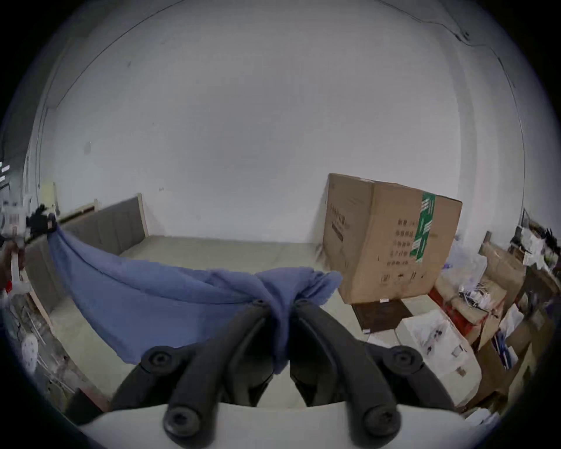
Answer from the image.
Identify whichever of the surface at (x=324, y=176) and the surface at (x=379, y=307) lies farther from the camera.
1) the surface at (x=324, y=176) 2) the surface at (x=379, y=307)
1
Identify whichever of the surface at (x=329, y=237) and the surface at (x=160, y=212) lies farther from the camera.
1) the surface at (x=329, y=237) 2) the surface at (x=160, y=212)
2
Please report the distance between the lens and the surface at (x=344, y=151).
1) 182.6 cm 2) 342.3 cm 3) 97.4 cm 4) 641.5 cm
3
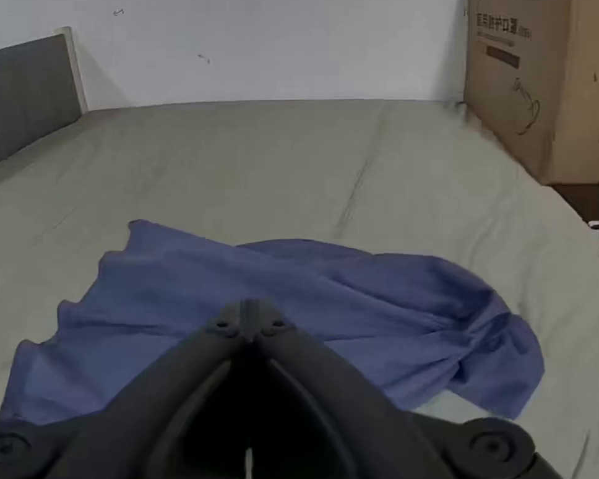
Identify whichever of the surface at (x=44, y=221) and the surface at (x=67, y=67) lies farther from the camera.
1) the surface at (x=67, y=67) 2) the surface at (x=44, y=221)
1
Identify whichever of the surface at (x=237, y=289) and the surface at (x=264, y=253) lies farther from the camera.
1) the surface at (x=264, y=253) 2) the surface at (x=237, y=289)
1
Please report the distance between the lens and the surface at (x=442, y=18).
1) 159.6 cm 2) 95.1 cm 3) 56.7 cm
2
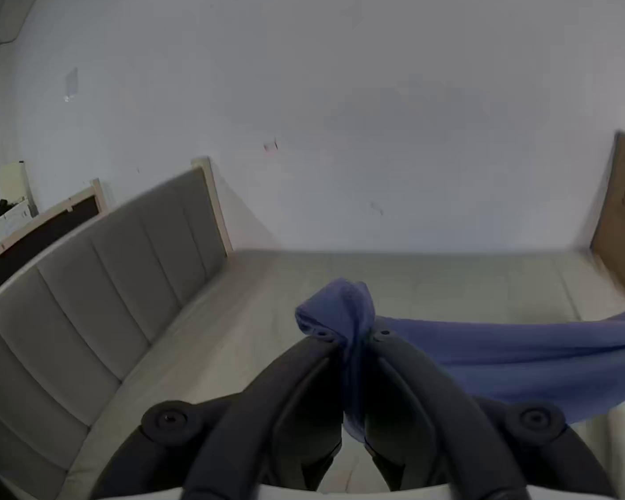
Identify whichever of the surface at (x=351, y=22) and the surface at (x=325, y=193) lies farther from the camera.
1) the surface at (x=351, y=22) 2) the surface at (x=325, y=193)
2
Identify whichever of the surface at (x=228, y=108) and the surface at (x=356, y=10) lies farther from the camera.
1) the surface at (x=356, y=10) 2) the surface at (x=228, y=108)
2
Please report the distance between the lens and the surface at (x=281, y=296).
1) 39.2 cm 2) 138.3 cm 3) 73.6 cm 4) 259.8 cm
3
